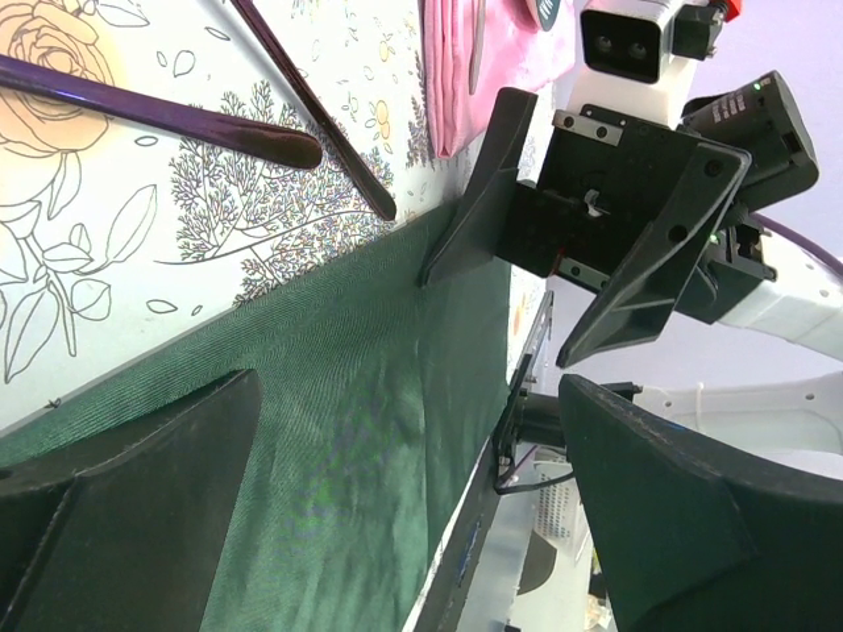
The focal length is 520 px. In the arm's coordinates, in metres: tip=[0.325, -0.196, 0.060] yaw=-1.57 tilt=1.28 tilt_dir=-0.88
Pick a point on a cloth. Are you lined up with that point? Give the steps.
Cloth: at (524, 58)
Going straight down, the gripper lands at: (274, 365)
Error right in the image ~ 0.305 m
Error up in the image ~ 0.163 m
Image right, in the arm's axes = (cos(yaw), sin(yaw)) = (cos(-1.57), sin(-1.57)) = (0.001, -1.000)
Image up, in the arm's axes = (-sin(yaw), cos(yaw)) = (1.000, 0.001)
Move = error right * image right + error up * image up = 0.305 * (0.001, -1.000) + 0.163 * (1.000, 0.001) = (0.163, -0.305) m
Goal = tip + move = (0.325, -0.196) + (0.163, -0.305) = (0.488, -0.501) m
Length of the move = sqrt(0.163**2 + (-0.305)**2) = 0.346 m
Lined up (within 0.02 m)? 0.346 >= 0.02, so no
